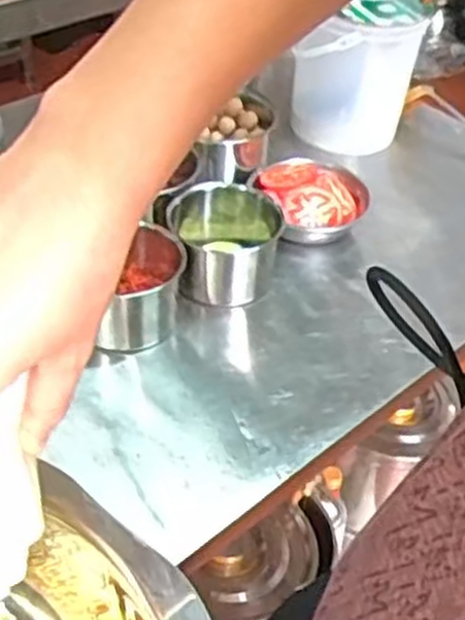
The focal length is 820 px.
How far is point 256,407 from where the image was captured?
861 millimetres

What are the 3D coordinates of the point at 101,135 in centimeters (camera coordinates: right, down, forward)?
(-5.3, -6.9, 33.9)

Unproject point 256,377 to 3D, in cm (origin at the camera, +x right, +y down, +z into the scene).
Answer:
(2.6, 7.6, 90.0)

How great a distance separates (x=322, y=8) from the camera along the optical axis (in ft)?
1.32

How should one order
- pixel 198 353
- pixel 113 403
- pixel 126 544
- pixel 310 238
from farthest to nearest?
pixel 310 238, pixel 198 353, pixel 113 403, pixel 126 544

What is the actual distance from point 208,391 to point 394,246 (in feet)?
1.22

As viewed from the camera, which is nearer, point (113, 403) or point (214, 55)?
point (214, 55)

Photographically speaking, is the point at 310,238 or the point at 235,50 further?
the point at 310,238

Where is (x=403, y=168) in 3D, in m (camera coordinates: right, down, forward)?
(0.254, -0.207, 1.241)

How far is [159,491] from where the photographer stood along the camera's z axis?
0.77 metres

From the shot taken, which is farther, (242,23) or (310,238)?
(310,238)

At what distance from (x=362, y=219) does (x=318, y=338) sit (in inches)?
9.22

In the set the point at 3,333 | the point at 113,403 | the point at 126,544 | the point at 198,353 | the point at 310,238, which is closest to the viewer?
the point at 3,333

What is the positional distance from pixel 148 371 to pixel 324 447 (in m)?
0.20

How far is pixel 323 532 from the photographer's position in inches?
43.02

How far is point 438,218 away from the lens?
3.793 ft

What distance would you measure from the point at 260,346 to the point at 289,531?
1.251 feet

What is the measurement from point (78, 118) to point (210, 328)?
0.62 metres

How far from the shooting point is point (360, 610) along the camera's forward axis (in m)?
0.36

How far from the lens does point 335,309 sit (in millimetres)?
994

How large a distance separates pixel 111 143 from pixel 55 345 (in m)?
0.09

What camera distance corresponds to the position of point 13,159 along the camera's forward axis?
34.9cm

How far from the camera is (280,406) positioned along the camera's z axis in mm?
864
